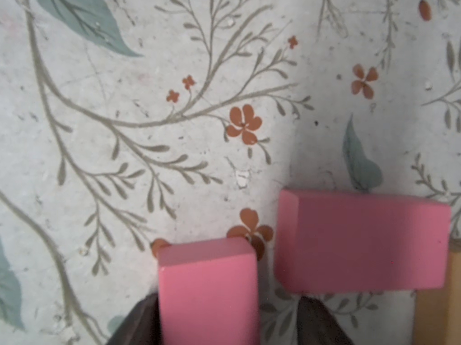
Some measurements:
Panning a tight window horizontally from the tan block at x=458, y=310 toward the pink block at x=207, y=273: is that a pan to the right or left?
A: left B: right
A: left
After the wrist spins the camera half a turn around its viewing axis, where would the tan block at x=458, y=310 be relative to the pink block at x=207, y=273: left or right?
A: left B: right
A: left
